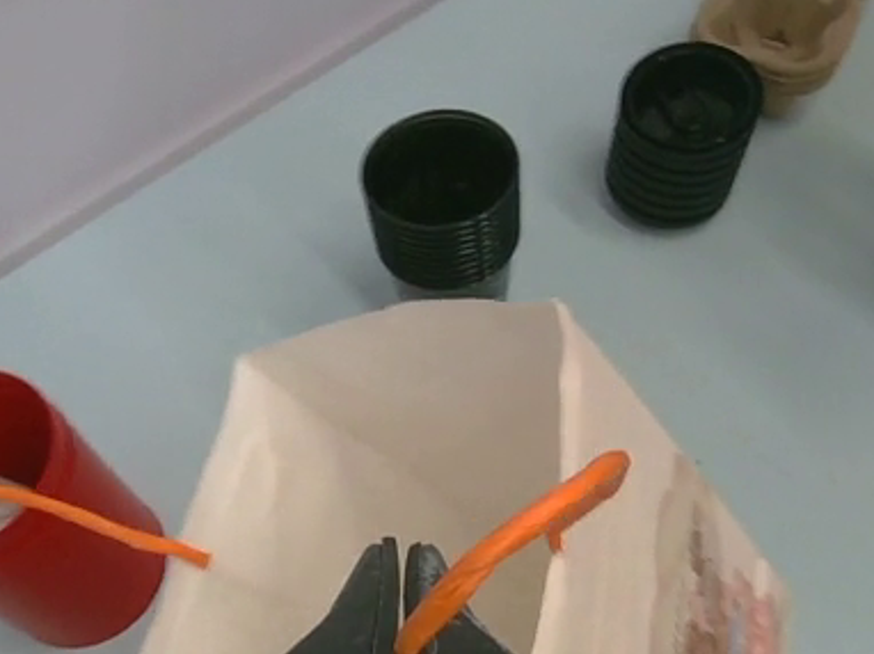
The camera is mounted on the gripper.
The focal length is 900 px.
Out of the ribbed black cup near column 689, row 110 and the red cup near column 65, row 584, closest to the camera is the red cup.
For the ribbed black cup near column 689, row 110, the width is 3.3 inches.
The overall length of the ribbed black cup near column 689, row 110 works out to 4.7 inches.
The actual distance between the ribbed black cup near column 689, row 110 and the red cup near column 65, row 584 is close to 19.2 inches.
